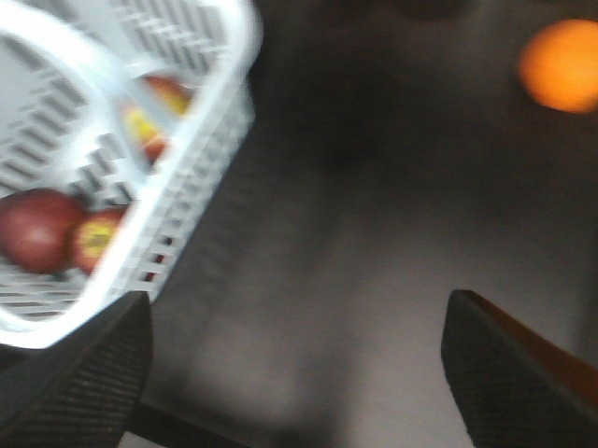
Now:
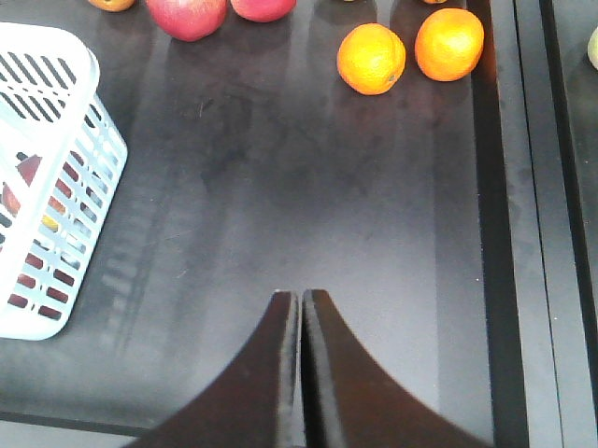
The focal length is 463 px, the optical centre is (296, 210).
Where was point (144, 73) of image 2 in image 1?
[281, 21]
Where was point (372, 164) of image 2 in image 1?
[531, 199]
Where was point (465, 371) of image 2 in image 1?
out of view
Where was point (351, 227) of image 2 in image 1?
[487, 271]
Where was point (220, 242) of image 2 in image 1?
[331, 249]
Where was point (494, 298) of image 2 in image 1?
out of view
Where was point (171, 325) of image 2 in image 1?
[262, 329]
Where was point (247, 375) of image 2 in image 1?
on the gripper
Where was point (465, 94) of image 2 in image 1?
out of view
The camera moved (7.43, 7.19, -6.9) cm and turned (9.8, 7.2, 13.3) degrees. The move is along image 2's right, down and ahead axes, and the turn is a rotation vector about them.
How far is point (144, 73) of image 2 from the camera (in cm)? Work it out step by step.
In image 1: (281, 21)
Lens distortion: small
With the camera's turn undone = (281, 21) rotated by (-9.8, -7.2, -13.3) degrees = (192, 120)
Disparity in x = 192 - 144 = 48 px
Pixels from centre = 192 - 296 = -104 px
Depth = (focal length × move right - pixels from centre × move ahead) / disparity = (463 × 7.43 - (-104) × (-6.9)) / 48 = (3440.09 - 717.6) / 48 = 2722.49 / 48 = 56.7 cm
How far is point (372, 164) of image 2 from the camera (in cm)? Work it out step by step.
In image 1: (531, 199)
Lens distortion: small
With the camera's turn undone = (531, 199) rotated by (-9.8, -7.2, -13.3) degrees = (463, 232)
Disparity in x = 463 - 372 = 91 px
Pixels from centre = 463 - 296 = 167 px
Depth = (focal length × move right - pixels from centre × move ahead) / disparity = (463 × 7.43 - 167 × (-6.9)) / 91 = (3440.09 - (-1152.3)) / 91 = 4592.39 / 91 = 50.5 cm
